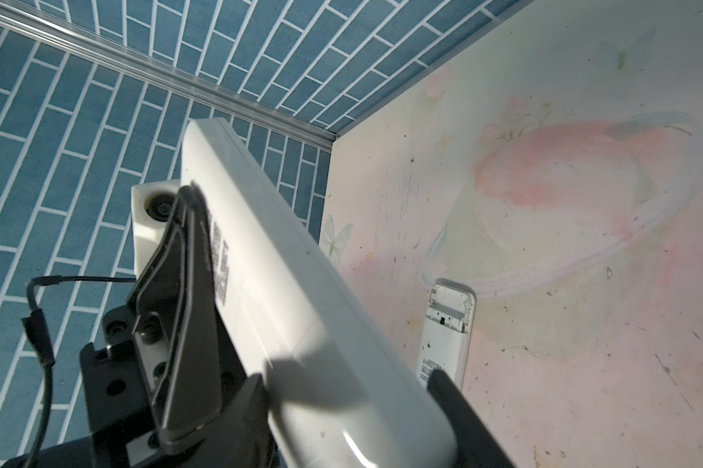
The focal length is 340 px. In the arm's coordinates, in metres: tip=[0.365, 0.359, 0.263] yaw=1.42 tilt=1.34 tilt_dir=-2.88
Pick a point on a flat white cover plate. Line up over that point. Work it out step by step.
Flat white cover plate: at (446, 326)
Where the gripper would land: (337, 389)
Offset right in the picture ≈ -0.163 m (measured parallel to the ground, though from here the point appears right of the landing spot)
Offset up in the picture ≈ 0.089 m
Picture right, in the arm's axes = (cos(yaw), sin(yaw)) = (cos(1.42), sin(1.42)) = (0.150, 0.989)
Picture up, in the arm's axes = (-sin(yaw), cos(yaw)) = (-0.989, 0.150)
Move = offset right · picture right + offset up · picture up = -0.163 · (0.150, 0.989) + 0.089 · (-0.989, 0.150) = (-0.112, -0.148) m
New position = tip + move = (0.365, 0.359) + (-0.112, -0.148) = (0.253, 0.211) m
Distance to move = √((-0.112)² + (-0.148)²) = 0.186 m
Lined up before moving (within 0.02 m)? 0.186 ≥ 0.02, so no
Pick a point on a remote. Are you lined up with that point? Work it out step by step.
Remote: at (267, 253)
Where the gripper would land: (337, 389)
Offset right in the picture ≈ 0.009 m (measured parallel to the ground, though from here the point appears left of the landing spot)
Offset up in the picture ≈ 0.028 m
Picture right, in the arm's axes = (cos(yaw), sin(yaw)) = (cos(1.42), sin(1.42)) = (0.150, 0.989)
Picture up, in the arm's axes = (-sin(yaw), cos(yaw)) = (-0.989, 0.150)
Move = offset right · picture right + offset up · picture up = 0.009 · (0.150, 0.989) + 0.028 · (-0.989, 0.150) = (-0.026, 0.013) m
New position = tip + move = (0.365, 0.359) + (-0.026, 0.013) = (0.339, 0.372) m
Distance to move = √((-0.026)² + 0.013²) = 0.029 m
Lined up (within 0.02 m)? 0.029 ≥ 0.02, so no
